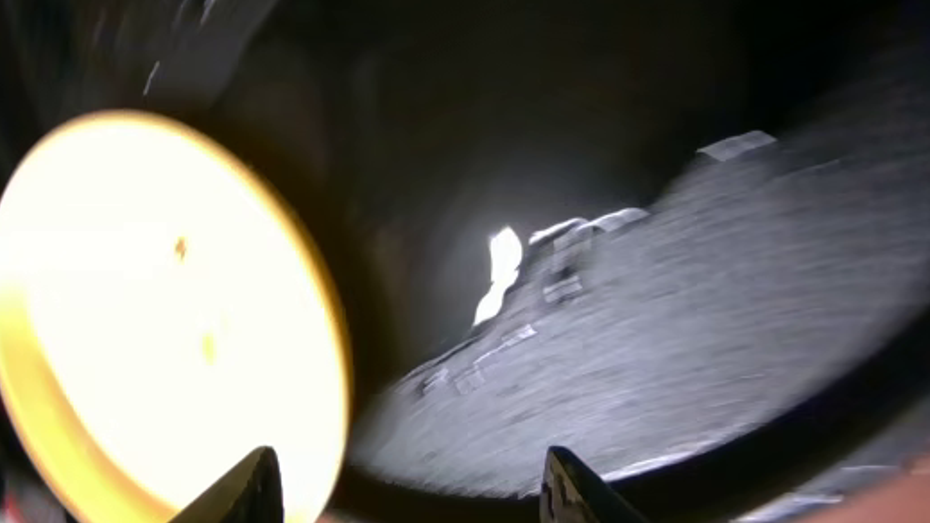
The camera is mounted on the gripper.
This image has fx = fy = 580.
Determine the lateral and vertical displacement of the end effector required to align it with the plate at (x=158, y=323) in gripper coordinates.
10.7 cm to the left, then 4.8 cm down.

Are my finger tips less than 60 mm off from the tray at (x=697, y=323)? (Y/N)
N

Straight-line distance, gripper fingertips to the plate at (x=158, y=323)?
Roughly 18.8 cm.

